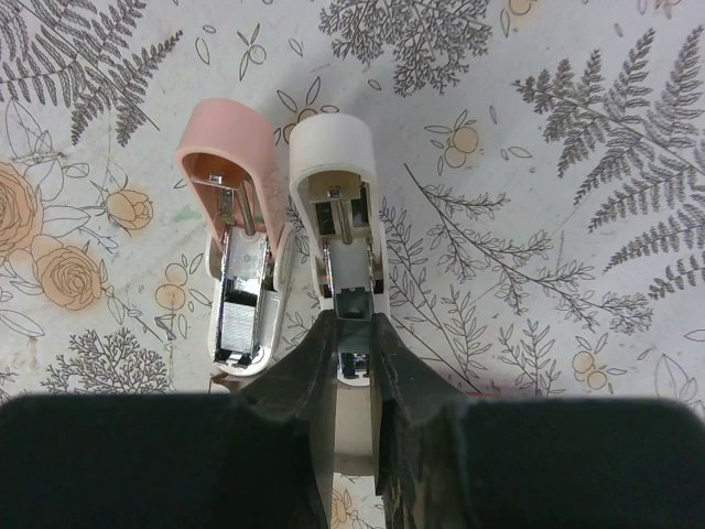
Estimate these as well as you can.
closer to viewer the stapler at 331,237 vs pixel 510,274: stapler at 331,237
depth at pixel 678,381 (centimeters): 18
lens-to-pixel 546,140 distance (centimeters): 17
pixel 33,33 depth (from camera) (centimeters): 16
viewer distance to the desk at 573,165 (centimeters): 17
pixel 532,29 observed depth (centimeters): 16
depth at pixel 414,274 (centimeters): 18
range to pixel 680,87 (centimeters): 16
